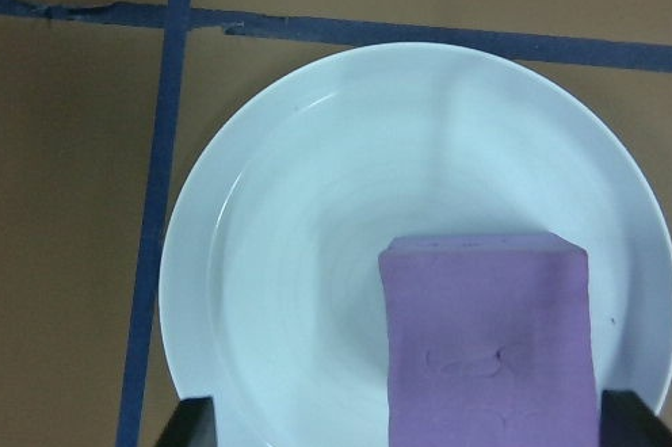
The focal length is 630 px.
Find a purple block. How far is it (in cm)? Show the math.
Position in the image: (491, 385)
Endpoints: (391, 356), (590, 345)
Size in pixels = sqrt((590 - 391)**2 + (356 - 345)**2) = 199 px
Real size ~ 5.7 cm
Distance = focal length * real size / size in pixels = 630 * 5.7 / 199 = 18.0 cm
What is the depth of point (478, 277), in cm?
18.3
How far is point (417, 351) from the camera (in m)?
0.184
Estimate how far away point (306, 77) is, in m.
0.242
